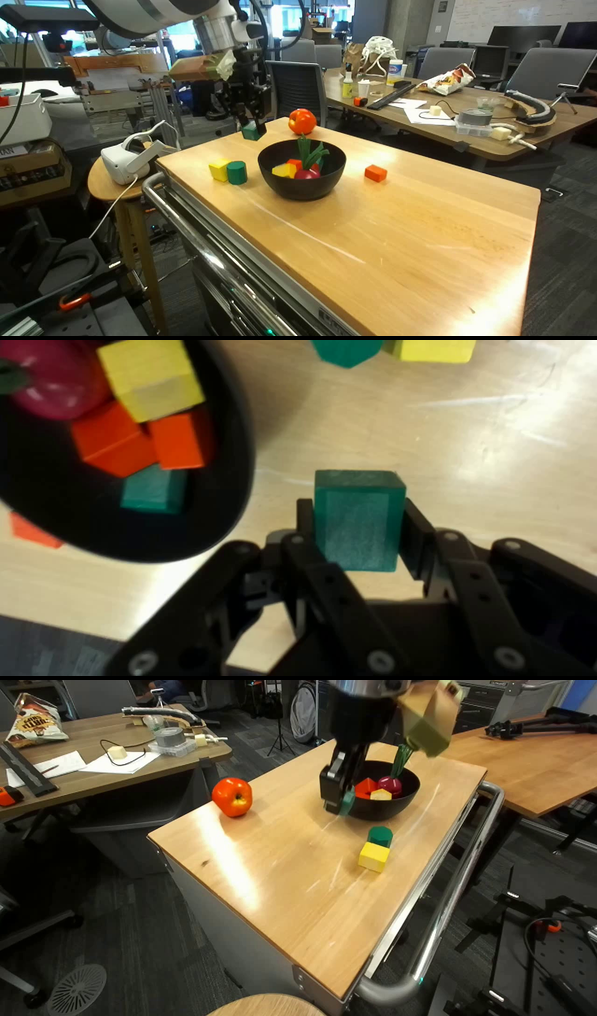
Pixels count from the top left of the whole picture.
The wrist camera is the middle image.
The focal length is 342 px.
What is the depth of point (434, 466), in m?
0.234
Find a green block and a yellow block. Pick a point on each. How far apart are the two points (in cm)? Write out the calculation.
Green block: at (357, 536), depth ≈ 14.7 cm
Yellow block: at (153, 380), depth ≈ 17.7 cm
Offset across the image ≈ 12.8 cm
Depth offset = 17.7 − 14.7 = 3.0 cm
Total distance = √(offset across the image² + depth offset²) = √(12.8² + 3.0²) = 13.1 cm
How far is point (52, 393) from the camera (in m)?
0.169
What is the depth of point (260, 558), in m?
0.119
